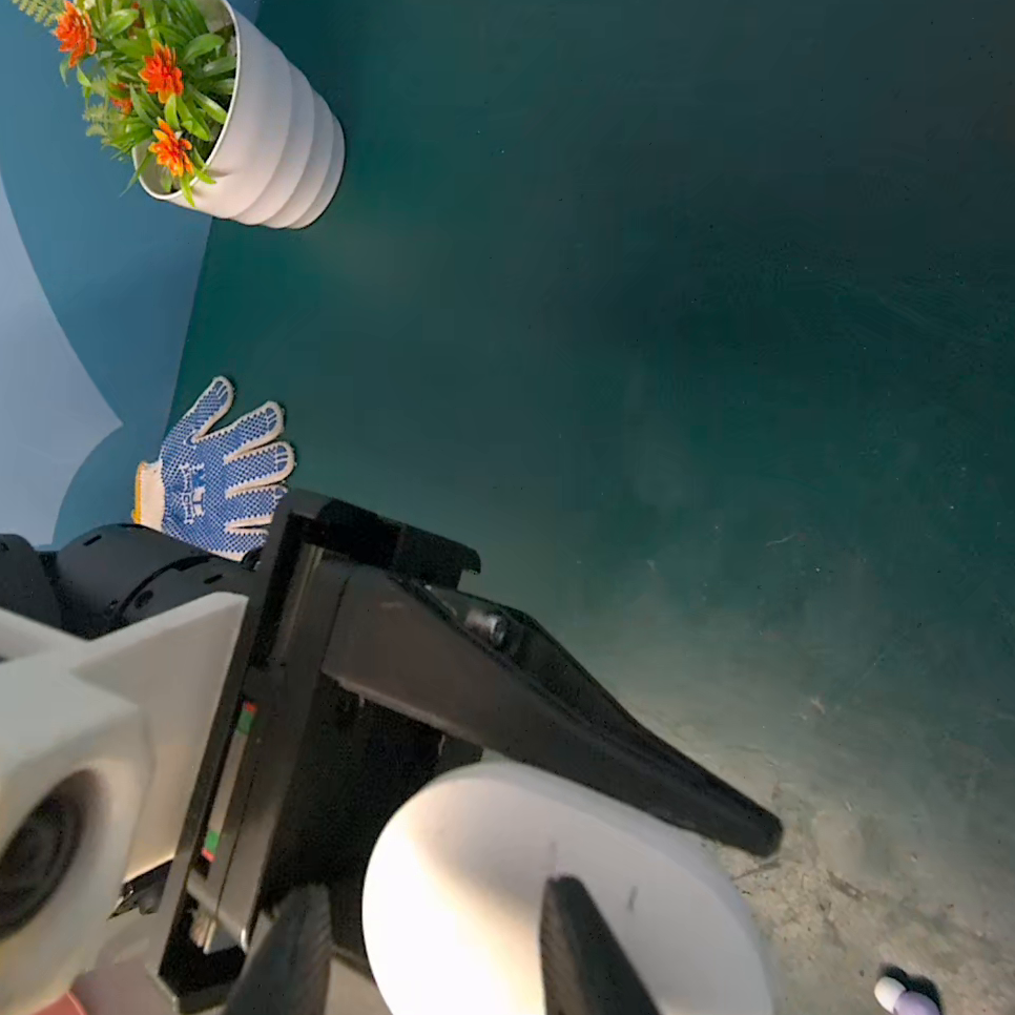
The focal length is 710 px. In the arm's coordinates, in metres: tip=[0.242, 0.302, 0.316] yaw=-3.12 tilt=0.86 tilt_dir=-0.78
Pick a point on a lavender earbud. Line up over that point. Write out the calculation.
Lavender earbud: pixel (918, 1013)
Going straight down, the gripper lands at: (470, 890)
Gap right in the image ≈ 0.028 m
Gap up in the image ≈ -0.123 m
Image right, in the arm's axes = (cos(yaw), sin(yaw)) = (cos(-3.12), sin(-3.12)) = (-1.000, -0.022)
Image up, in the arm's axes = (-sin(yaw), cos(yaw)) = (0.022, -1.000)
Move = gap right · image right + gap up · image up = 0.028 · (-1.000, -0.022) + (-0.123) · (0.022, -1.000) = (-0.031, 0.122) m
Goal = tip + move = (0.242, 0.302) + (-0.031, 0.122) = (0.211, 0.424) m
Length of the move = √((-0.031)² + 0.122²) = 0.126 m
Already lined up (within 0.02 m)? 0.126 ≥ 0.02, so no
